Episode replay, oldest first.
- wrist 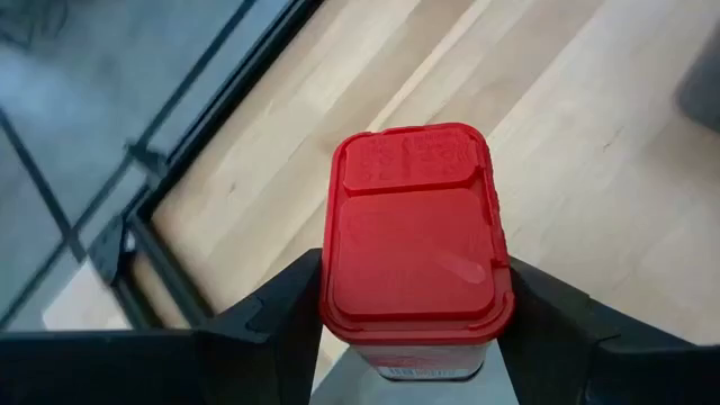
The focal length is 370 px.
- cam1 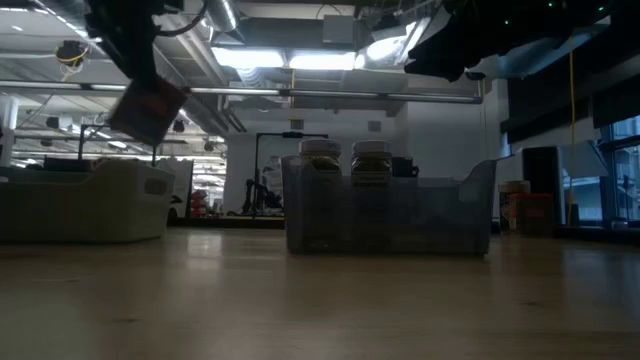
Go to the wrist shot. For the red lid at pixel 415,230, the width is 1.9 in.
